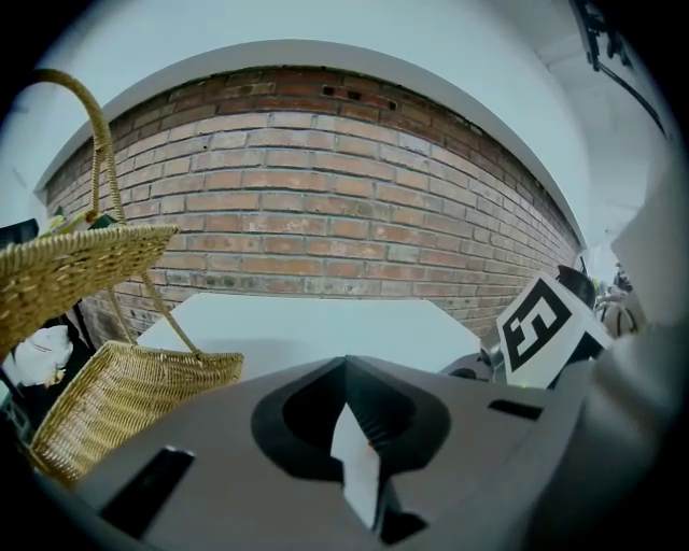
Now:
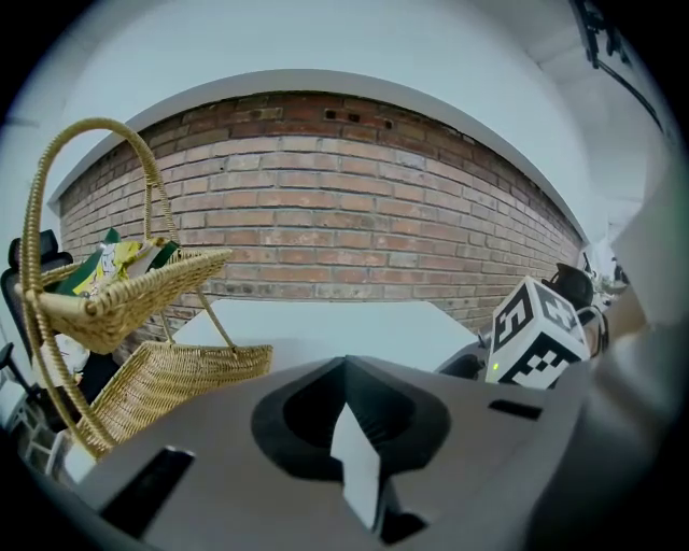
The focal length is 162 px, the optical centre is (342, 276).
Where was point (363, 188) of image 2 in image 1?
[361, 171]
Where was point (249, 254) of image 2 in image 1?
[230, 242]
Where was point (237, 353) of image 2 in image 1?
[202, 361]
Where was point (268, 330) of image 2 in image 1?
[247, 330]
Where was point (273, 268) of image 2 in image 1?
[258, 258]
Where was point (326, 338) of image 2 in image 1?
[314, 341]
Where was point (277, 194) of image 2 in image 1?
[263, 174]
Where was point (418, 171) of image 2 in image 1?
[422, 157]
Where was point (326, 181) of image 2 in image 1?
[320, 161]
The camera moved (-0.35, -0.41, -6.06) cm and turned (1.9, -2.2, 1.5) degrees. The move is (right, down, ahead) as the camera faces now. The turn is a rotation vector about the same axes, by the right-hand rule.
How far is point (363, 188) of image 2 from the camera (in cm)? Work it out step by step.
Same point in image 1: (361, 171)
Lens distortion: too large to triangulate
Depth ≈ 47.6 cm
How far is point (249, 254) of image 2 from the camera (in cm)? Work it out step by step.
Same point in image 1: (230, 242)
Lens distortion: too large to triangulate
Depth ≈ 48.2 cm
